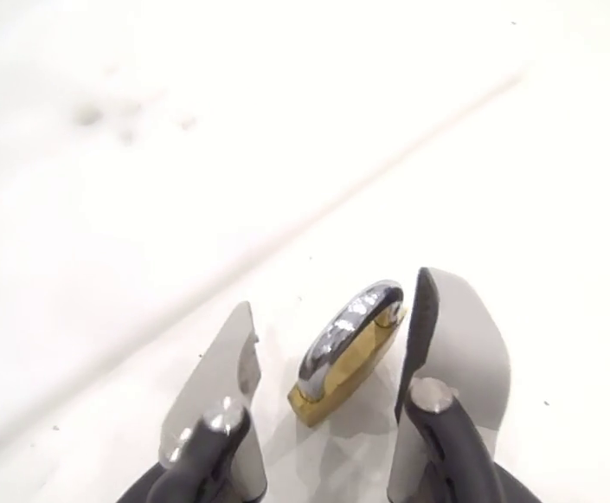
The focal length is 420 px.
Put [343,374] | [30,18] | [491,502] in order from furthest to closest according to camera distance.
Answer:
1. [30,18]
2. [343,374]
3. [491,502]

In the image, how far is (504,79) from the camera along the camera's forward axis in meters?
0.22

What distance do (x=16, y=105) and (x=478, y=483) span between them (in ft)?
0.87

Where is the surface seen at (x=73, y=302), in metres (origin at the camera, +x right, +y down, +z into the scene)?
(-0.091, 0.020, 0.170)

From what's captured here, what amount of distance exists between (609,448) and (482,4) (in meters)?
0.24

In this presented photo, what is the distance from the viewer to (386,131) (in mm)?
204

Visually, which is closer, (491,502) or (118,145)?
(491,502)

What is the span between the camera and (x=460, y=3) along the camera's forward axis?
250mm

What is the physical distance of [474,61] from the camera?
22.6 cm

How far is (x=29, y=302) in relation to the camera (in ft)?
0.56

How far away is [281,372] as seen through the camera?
0.494 ft

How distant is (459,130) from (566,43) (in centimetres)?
9.4

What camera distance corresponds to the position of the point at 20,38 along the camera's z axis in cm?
25.5

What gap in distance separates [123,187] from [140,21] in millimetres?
116

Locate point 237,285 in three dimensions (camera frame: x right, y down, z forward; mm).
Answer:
(-27, 14, 169)

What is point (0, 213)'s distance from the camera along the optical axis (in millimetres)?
194

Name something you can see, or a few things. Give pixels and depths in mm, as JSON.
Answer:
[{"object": "flat tabletop", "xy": [54, 132], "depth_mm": 216}, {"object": "small metal padlock", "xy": [349, 381], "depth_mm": 131}]

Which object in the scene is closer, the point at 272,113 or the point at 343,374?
the point at 343,374
